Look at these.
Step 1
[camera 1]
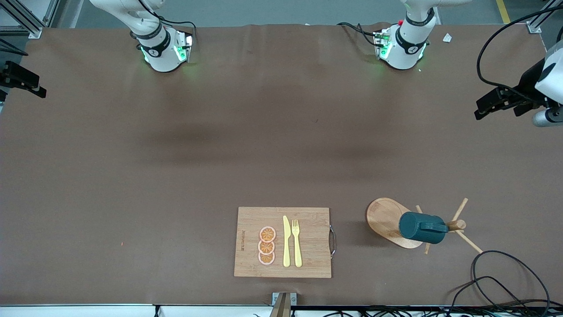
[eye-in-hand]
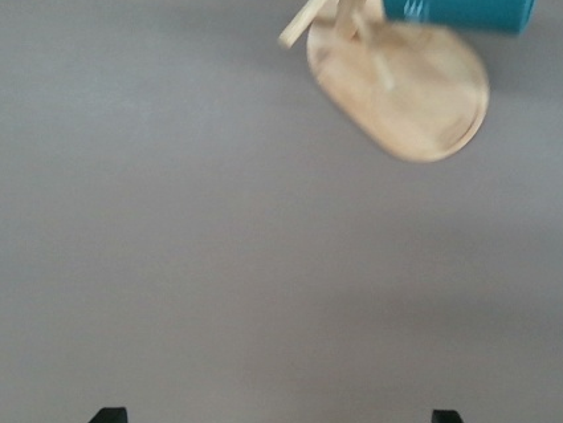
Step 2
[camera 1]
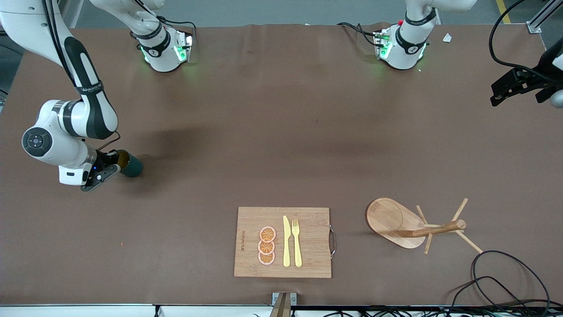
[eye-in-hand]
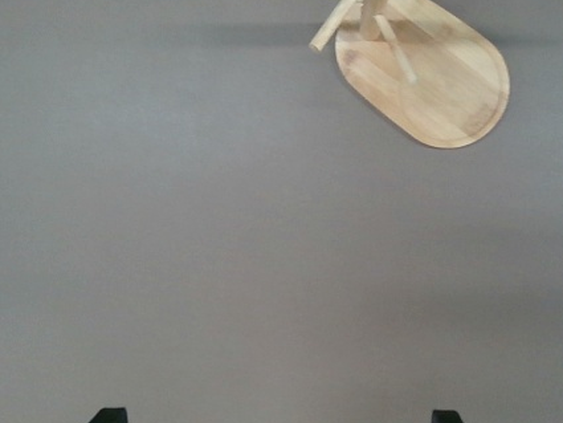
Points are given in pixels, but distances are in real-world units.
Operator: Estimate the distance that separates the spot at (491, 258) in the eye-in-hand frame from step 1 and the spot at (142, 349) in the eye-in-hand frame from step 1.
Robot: 17.2 inches
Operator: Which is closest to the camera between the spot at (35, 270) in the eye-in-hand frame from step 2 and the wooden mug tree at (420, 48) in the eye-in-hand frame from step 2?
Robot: The wooden mug tree at (420, 48) in the eye-in-hand frame from step 2
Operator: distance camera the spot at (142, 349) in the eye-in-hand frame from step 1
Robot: 24.8 inches
